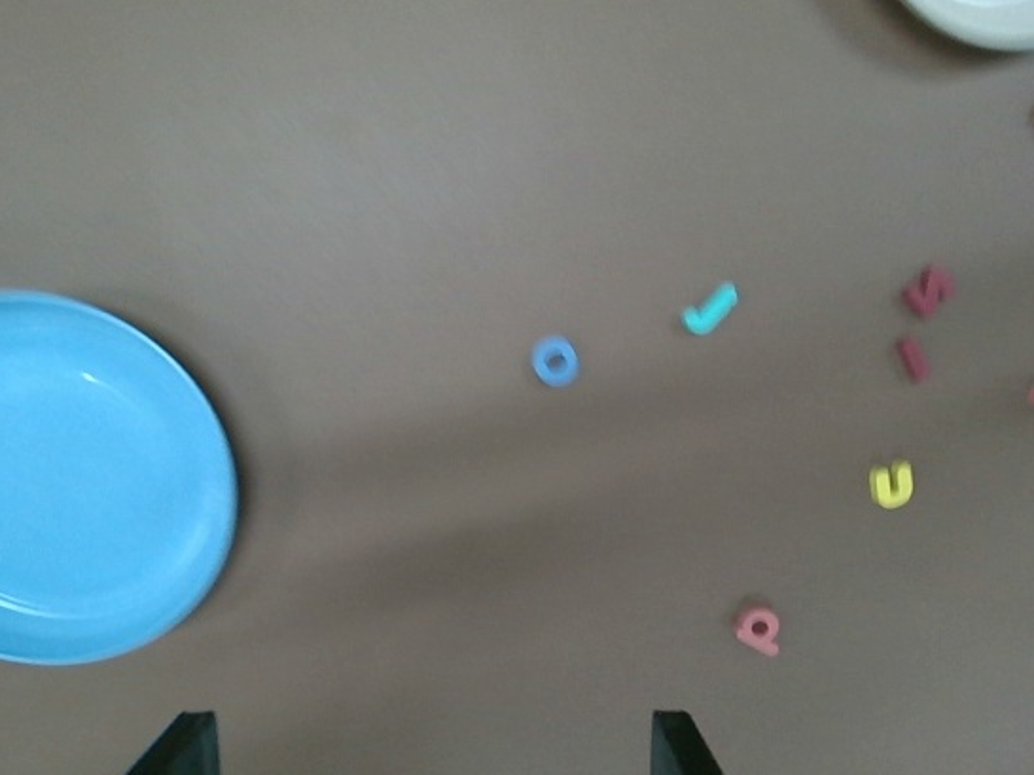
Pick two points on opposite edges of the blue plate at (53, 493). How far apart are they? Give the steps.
Actual size ≈ 19.7 cm
Opposite edges: (53, 296), (53, 662)
Size in pixels = 662 − 296 = 366 px
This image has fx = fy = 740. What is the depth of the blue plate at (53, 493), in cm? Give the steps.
Depth = focal length × actual size / size in pixels = 740 × 19.7 / 366 = 39.8 cm
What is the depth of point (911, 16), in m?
0.397
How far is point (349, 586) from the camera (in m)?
0.430
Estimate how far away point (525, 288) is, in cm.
40.6
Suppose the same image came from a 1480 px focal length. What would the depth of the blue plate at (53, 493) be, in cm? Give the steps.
Depth = focal length × actual size / size in pixels = 1480 × 19.7 / 366 = 79.7 cm
